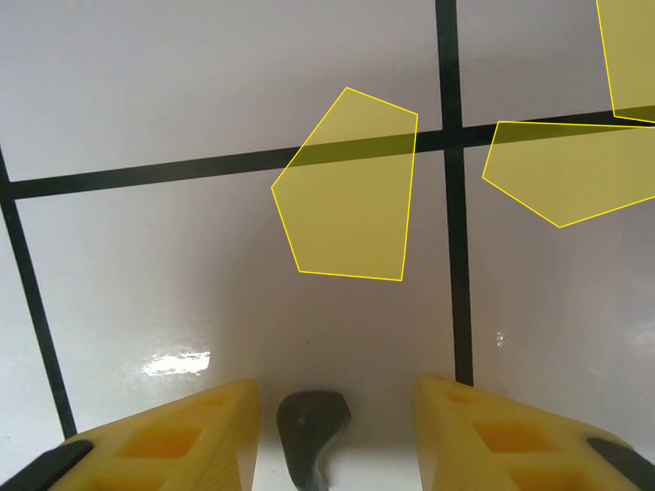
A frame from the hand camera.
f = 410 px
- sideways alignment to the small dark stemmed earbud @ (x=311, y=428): 0.6 centimetres to the left
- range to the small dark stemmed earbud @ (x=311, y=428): 9.0 centimetres
